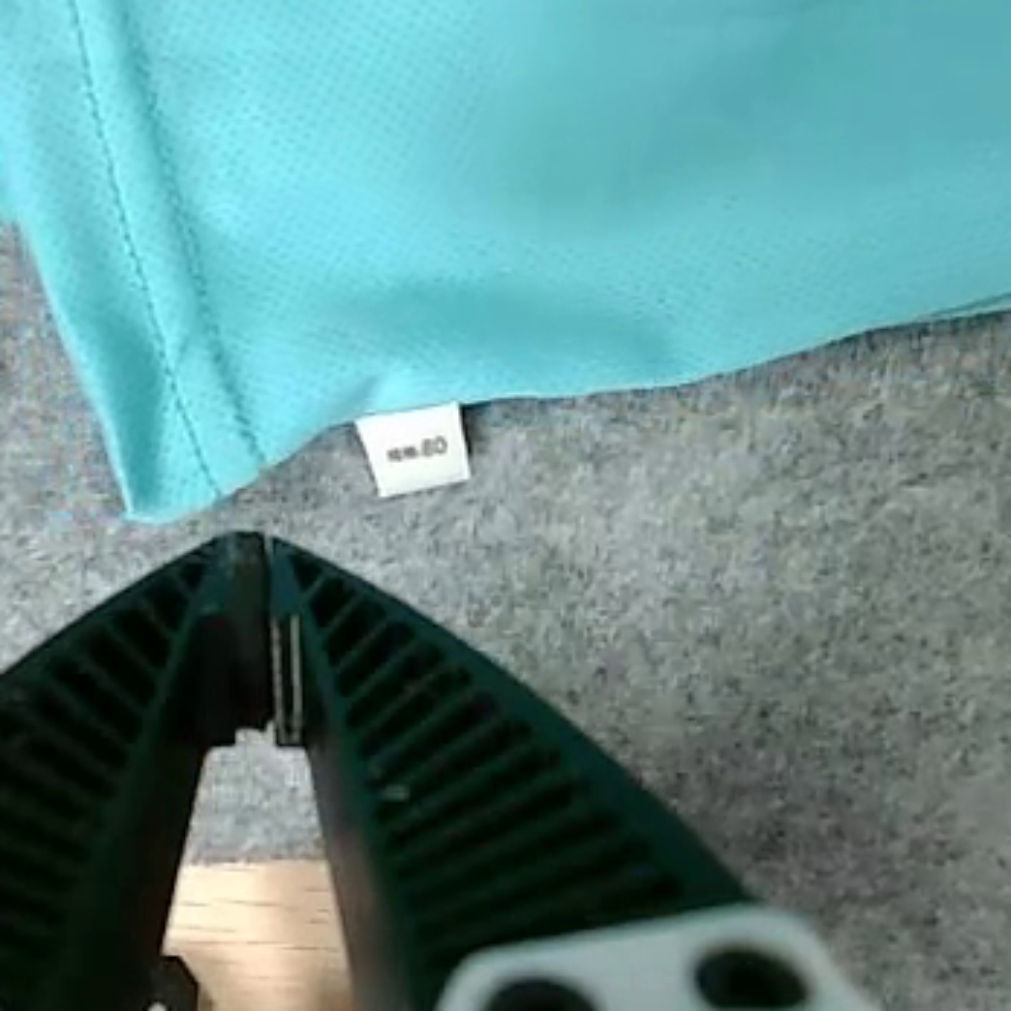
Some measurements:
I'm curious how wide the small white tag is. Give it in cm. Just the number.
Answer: 1.4
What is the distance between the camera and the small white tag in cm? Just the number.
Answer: 19.3
